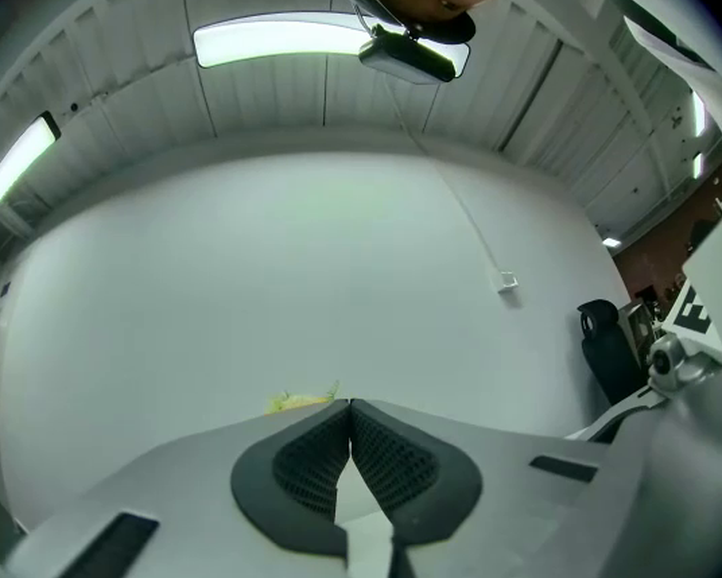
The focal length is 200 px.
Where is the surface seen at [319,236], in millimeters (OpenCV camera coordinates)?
(-140, -183, 682)

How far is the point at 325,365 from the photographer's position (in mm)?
500

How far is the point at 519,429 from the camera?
0.474m

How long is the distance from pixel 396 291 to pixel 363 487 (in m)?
0.556

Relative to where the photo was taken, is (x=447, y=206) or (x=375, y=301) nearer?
(x=375, y=301)

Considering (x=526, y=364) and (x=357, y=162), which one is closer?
(x=526, y=364)

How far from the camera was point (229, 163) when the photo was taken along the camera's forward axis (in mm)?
835

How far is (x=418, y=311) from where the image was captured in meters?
0.606

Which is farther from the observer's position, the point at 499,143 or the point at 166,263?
the point at 499,143

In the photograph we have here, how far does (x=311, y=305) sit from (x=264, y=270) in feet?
0.643

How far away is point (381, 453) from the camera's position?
73 mm

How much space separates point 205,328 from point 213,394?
193 millimetres

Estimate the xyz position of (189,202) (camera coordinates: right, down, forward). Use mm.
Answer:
(-750, -398, 696)

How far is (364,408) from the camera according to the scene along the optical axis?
9.0 cm

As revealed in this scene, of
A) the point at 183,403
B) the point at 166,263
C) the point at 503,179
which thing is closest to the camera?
the point at 183,403

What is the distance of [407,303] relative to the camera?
0.613m

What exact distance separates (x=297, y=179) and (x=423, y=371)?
88.3 cm

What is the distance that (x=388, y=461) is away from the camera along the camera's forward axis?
2.69 inches

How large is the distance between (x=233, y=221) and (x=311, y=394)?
667 mm

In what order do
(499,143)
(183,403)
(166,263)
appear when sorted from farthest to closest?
(499,143)
(166,263)
(183,403)

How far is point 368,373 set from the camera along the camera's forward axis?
0.506m

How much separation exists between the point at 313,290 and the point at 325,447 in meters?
0.534

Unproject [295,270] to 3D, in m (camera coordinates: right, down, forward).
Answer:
(-0.203, -0.060, 0.612)
